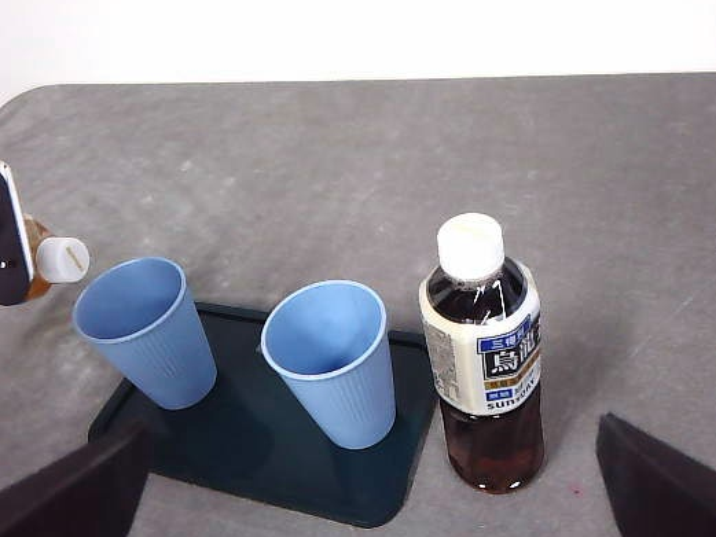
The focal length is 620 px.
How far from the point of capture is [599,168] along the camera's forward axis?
619mm

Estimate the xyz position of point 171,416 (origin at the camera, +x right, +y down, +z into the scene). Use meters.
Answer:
(-0.151, 0.121, 0.504)

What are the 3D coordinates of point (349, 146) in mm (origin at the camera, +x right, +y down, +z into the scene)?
(-10, -144, 736)

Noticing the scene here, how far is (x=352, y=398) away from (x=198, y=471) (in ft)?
0.49

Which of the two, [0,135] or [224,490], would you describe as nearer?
[224,490]

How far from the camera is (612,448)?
112 millimetres

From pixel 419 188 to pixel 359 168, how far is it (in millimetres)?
85

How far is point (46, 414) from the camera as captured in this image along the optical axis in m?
0.54

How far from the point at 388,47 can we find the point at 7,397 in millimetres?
585

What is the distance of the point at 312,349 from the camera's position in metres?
0.45

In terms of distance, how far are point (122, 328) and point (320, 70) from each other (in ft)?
1.65

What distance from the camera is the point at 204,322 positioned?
22.65 inches

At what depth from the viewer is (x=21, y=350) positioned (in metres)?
0.60

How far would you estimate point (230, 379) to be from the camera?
1.702 ft

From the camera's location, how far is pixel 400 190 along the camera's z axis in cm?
66.0

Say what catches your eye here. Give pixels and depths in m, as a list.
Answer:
- tray (254,441): 0.470 m

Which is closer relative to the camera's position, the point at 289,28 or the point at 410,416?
the point at 410,416

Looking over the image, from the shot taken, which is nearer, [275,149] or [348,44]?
[275,149]
